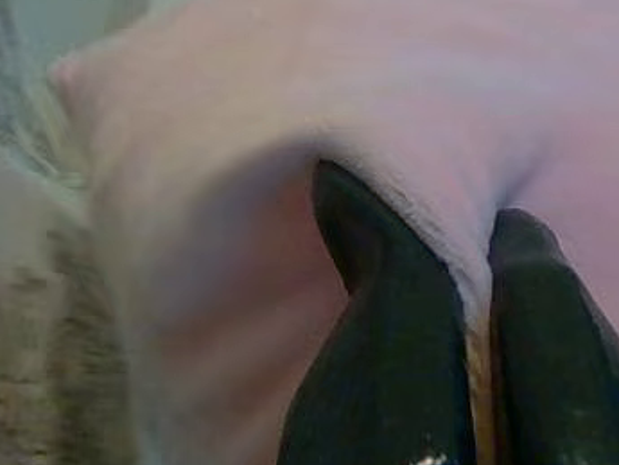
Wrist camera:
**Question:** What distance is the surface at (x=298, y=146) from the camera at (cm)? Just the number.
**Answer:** 9.5

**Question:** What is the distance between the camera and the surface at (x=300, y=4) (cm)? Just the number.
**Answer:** 16.6

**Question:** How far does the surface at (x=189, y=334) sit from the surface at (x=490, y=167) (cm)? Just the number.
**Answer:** 5.7

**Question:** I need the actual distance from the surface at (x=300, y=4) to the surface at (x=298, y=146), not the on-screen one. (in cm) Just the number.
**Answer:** 8.2

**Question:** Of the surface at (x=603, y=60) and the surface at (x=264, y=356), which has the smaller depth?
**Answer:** surface at (x=264, y=356)

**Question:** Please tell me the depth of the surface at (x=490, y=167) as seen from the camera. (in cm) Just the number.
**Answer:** 9.6

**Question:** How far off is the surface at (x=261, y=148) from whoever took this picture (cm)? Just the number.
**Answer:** 10.0

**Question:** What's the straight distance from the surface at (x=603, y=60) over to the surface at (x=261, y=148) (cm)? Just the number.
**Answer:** 8.3

